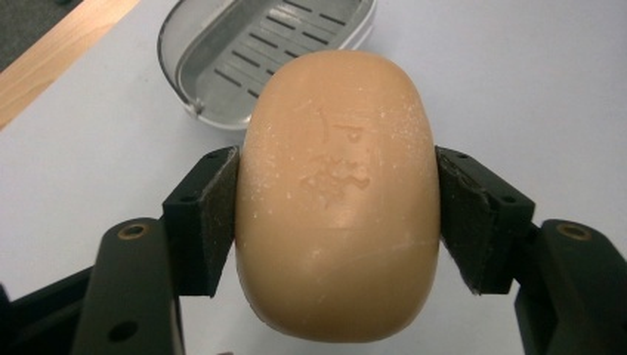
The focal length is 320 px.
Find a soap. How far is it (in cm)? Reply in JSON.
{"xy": [337, 200], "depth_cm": 7.9}
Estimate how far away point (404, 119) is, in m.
0.09
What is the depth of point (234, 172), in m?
0.10
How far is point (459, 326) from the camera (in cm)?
18.1
